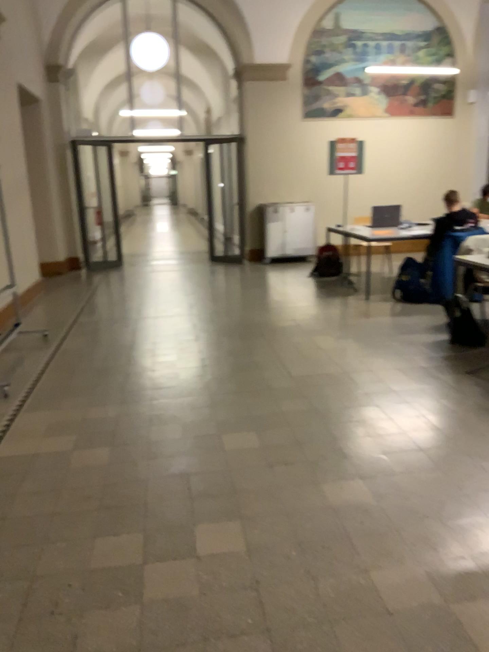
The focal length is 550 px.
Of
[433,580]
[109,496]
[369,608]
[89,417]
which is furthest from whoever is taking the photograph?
[89,417]

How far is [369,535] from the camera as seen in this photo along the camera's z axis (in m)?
2.15

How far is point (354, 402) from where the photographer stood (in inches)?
134

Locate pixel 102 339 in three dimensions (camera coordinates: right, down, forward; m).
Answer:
(-1.26, 0.18, 4.85)

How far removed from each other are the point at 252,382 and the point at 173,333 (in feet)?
4.53

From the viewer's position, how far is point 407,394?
11.5ft

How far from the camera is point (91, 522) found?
2271 millimetres

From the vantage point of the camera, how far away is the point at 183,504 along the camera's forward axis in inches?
93.6

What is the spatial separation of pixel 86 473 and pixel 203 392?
44.4 inches

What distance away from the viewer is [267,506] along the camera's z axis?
2350mm

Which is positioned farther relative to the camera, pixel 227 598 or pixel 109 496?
pixel 109 496

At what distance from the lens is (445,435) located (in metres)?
2.94

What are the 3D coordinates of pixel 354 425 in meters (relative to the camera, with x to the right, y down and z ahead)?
(0.63, 0.60, 3.10)

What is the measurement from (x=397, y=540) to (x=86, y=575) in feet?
3.85

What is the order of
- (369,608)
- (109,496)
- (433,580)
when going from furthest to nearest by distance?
(109,496) → (433,580) → (369,608)

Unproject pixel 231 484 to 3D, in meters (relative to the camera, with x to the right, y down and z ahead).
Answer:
(-0.05, 0.76, 2.53)

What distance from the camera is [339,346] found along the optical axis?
14.8ft

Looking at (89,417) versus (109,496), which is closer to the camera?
(109,496)

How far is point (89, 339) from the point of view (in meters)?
4.87

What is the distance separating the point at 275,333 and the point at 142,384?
152cm

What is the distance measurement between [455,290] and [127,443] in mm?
3143

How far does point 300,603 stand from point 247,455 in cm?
102
